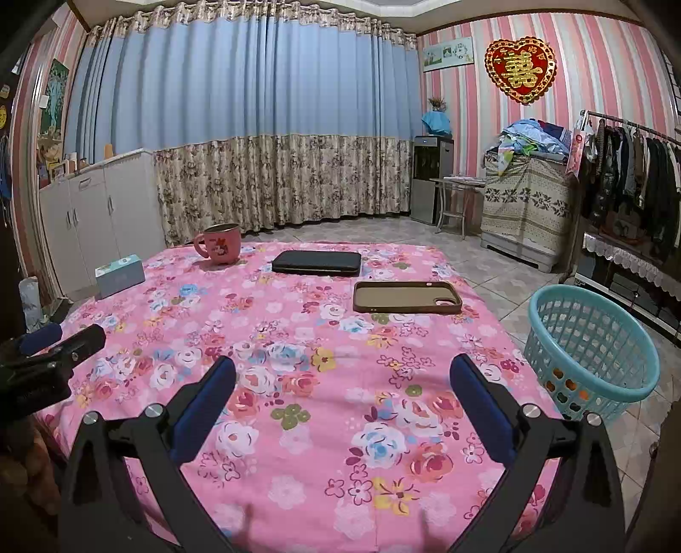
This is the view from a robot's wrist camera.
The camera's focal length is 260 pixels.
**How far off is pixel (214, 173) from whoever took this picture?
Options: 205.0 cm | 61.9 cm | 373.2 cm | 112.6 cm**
205.0 cm

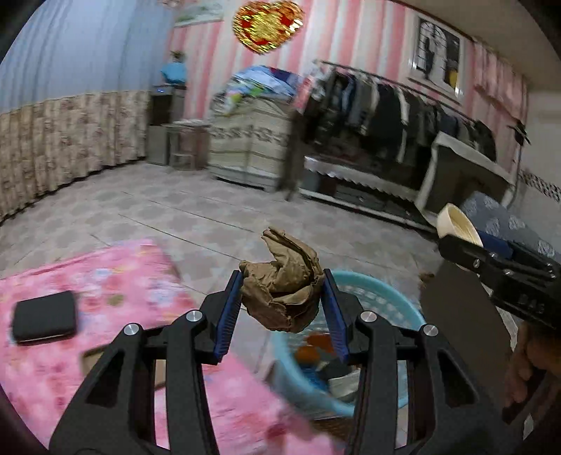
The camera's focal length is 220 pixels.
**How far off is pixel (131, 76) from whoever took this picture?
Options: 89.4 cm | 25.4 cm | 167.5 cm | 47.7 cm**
167.5 cm

